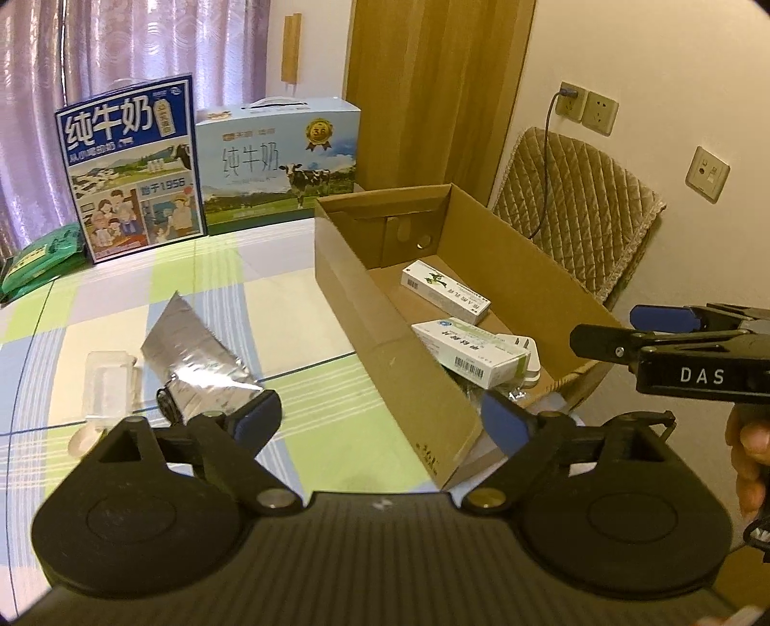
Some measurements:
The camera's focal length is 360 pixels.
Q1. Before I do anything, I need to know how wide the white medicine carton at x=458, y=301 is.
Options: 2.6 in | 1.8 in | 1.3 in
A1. 1.8 in

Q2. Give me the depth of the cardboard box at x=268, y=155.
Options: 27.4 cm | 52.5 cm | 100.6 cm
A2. 52.5 cm

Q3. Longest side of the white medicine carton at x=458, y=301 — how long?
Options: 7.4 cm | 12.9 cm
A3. 12.9 cm

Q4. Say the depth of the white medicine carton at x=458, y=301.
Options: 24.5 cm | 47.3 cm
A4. 47.3 cm

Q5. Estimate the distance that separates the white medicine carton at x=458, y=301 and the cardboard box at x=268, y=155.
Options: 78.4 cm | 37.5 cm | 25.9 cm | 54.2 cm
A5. 37.5 cm

